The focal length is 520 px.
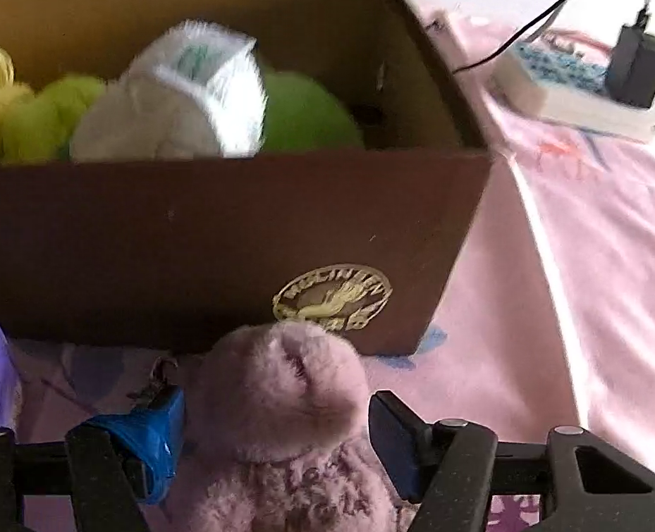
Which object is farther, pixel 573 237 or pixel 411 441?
pixel 573 237

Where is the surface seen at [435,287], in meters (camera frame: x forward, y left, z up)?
(0.201, -0.042, -0.008)

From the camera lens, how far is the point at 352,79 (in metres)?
0.34

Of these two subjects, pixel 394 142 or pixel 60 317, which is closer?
pixel 60 317

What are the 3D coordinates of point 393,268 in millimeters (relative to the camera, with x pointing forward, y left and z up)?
(186, -24, -1)

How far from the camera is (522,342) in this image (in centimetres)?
25.4

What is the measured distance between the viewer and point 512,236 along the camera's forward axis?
0.998 feet

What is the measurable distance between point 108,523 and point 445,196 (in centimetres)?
13.7

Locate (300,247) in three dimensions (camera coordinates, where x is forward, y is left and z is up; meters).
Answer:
(0.169, 0.009, 0.006)

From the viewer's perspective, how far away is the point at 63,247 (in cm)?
16.0

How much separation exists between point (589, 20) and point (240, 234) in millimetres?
641

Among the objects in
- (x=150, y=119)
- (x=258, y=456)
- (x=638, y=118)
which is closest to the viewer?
(x=258, y=456)

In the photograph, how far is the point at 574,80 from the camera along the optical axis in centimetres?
42.0

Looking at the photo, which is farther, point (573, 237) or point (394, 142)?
point (573, 237)

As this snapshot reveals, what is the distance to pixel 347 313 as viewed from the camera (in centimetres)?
20.4

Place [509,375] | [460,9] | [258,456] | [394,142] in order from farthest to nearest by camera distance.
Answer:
[460,9] > [394,142] > [509,375] > [258,456]

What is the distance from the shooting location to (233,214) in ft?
0.51

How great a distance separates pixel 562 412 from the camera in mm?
226

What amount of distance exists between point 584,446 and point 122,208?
135 mm

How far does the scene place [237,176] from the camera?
0.14m

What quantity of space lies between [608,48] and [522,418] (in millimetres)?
578

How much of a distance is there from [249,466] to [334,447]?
0.03 m

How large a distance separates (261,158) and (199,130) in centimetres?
4.0
